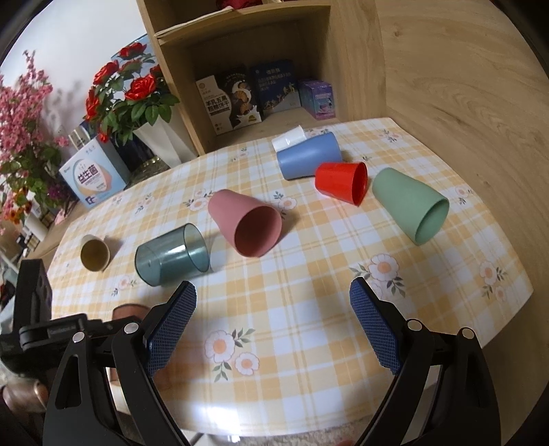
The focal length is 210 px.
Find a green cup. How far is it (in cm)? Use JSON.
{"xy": [410, 206], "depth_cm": 21.1}
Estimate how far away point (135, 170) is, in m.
0.710
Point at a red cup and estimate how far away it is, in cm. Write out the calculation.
Location: (341, 182)
Opposite edges: (341, 162), (342, 201)
Size in the image = sqrt((342 - 341)^2 + (201 - 162)^2) = 39 px
Physical size ≈ 5.6 cm
Depth = focal length * physical size / size in the image = 210 * 5.6 / 39 = 30.2 cm
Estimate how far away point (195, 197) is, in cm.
41.5
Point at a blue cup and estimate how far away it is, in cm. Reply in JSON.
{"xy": [309, 156], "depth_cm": 32.9}
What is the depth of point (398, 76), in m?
0.356
